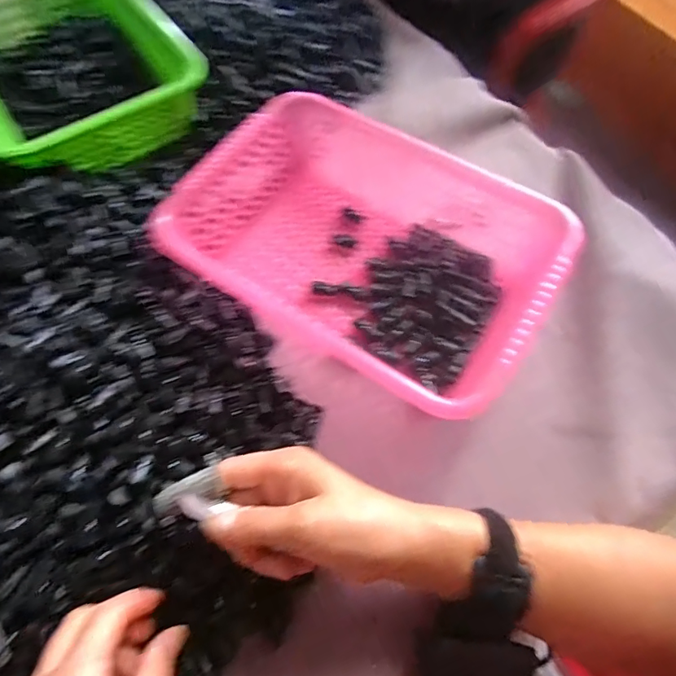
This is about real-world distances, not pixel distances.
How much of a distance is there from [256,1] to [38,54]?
0.270m

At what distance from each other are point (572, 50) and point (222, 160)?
3.235 ft

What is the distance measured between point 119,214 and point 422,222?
286mm

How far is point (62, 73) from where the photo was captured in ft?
1.836

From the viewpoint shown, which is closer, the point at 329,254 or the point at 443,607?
the point at 443,607

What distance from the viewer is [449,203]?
0.462m

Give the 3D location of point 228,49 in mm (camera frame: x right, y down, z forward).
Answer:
(-123, -324, 541)

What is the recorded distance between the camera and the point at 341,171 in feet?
1.637

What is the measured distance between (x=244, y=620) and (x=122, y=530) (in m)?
0.103

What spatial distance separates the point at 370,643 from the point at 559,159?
19.51 inches

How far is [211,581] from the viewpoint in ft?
1.086

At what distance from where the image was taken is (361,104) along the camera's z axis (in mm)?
587

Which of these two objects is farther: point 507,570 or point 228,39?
point 228,39

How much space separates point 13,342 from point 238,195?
228 mm

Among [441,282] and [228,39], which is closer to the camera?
[441,282]

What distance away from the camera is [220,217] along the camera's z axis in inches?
17.85

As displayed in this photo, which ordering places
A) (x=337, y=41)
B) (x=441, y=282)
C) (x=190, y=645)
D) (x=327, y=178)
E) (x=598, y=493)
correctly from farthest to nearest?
(x=337, y=41) > (x=327, y=178) > (x=441, y=282) > (x=598, y=493) > (x=190, y=645)

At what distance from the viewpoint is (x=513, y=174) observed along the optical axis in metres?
0.527

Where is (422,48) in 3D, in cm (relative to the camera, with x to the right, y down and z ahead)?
(11.0, -37.7, 62.8)

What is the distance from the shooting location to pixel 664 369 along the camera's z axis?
1.345ft

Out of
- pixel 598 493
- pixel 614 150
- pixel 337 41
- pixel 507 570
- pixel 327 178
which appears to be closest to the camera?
pixel 507 570

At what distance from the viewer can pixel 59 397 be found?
1.146 feet

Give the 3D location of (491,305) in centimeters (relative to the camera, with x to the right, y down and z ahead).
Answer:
(13.8, -3.0, 43.3)
